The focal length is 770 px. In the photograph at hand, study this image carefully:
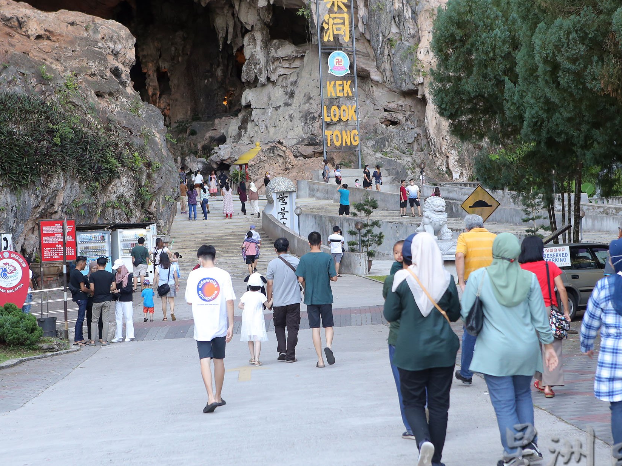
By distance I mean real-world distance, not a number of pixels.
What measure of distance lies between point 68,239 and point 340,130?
29394 millimetres

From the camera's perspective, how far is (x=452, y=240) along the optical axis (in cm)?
2069

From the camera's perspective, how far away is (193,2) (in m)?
54.6

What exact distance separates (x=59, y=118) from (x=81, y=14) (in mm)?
8299

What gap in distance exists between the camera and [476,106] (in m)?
17.3

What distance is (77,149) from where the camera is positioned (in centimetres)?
2434

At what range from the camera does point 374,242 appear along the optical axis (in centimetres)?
2541

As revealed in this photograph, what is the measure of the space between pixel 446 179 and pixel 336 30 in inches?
439

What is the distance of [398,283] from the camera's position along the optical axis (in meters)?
5.14

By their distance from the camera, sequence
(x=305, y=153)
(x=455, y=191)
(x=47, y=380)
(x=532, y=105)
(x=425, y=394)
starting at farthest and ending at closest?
1. (x=305, y=153)
2. (x=455, y=191)
3. (x=532, y=105)
4. (x=47, y=380)
5. (x=425, y=394)

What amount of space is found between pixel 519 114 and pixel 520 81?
112cm

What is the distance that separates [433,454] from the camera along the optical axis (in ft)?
16.1

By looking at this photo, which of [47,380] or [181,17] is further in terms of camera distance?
[181,17]

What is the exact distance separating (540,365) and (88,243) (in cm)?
1571

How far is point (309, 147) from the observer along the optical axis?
155 feet

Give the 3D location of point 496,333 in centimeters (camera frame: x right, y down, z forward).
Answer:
(121, 65, 502)

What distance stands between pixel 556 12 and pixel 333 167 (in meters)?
33.6

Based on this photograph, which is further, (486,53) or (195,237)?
(195,237)

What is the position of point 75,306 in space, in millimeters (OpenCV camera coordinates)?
(-5822, 1812, 18910)

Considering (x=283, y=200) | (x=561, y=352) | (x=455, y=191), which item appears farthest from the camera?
(x=455, y=191)

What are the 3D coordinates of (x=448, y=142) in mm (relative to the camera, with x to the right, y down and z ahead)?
(8423, -5543, 46784)

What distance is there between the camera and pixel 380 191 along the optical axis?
36.6 m

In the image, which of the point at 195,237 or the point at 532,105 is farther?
the point at 195,237
